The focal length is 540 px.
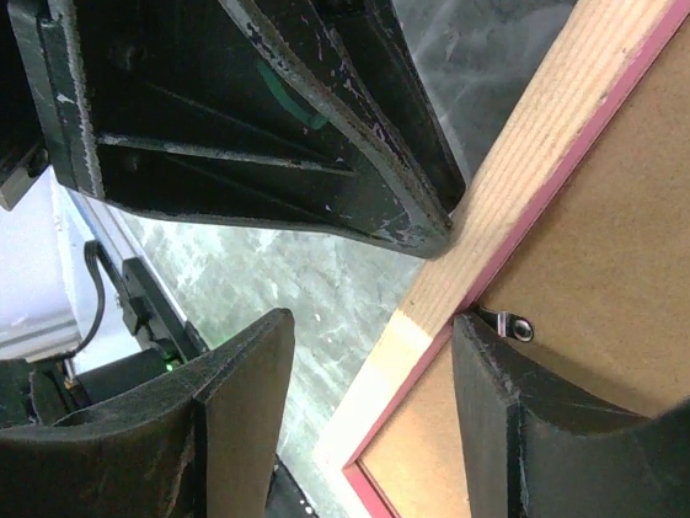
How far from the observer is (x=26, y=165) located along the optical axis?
108 mm

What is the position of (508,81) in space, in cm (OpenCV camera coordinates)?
(4.1, -4.5, 13.1)

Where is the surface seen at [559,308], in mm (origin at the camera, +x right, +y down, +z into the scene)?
(52, 12, 125)

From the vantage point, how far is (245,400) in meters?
0.104

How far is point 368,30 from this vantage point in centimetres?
10.8

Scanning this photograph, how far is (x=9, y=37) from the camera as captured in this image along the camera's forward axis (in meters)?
0.094

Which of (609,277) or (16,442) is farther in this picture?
(609,277)

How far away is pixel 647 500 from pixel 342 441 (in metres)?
0.174

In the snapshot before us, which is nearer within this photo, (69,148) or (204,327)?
(69,148)

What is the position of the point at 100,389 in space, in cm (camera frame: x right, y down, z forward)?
(-14.7, 7.9, 33.7)

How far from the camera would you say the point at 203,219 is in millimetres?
125

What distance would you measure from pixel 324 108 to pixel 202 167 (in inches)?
1.71

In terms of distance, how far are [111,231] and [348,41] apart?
0.389 meters

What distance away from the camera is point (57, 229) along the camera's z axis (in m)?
0.596

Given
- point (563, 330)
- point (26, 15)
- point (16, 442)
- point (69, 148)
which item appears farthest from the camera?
point (563, 330)

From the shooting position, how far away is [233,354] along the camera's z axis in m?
0.108

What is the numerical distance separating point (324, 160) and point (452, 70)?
0.055 m

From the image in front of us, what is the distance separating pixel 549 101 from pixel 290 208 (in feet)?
0.207

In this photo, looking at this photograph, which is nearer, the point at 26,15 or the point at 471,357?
the point at 26,15

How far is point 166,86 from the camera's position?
108mm

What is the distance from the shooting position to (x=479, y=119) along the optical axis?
0.141 metres

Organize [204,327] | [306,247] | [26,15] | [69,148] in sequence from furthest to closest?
1. [204,327]
2. [306,247]
3. [69,148]
4. [26,15]

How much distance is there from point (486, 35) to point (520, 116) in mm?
36
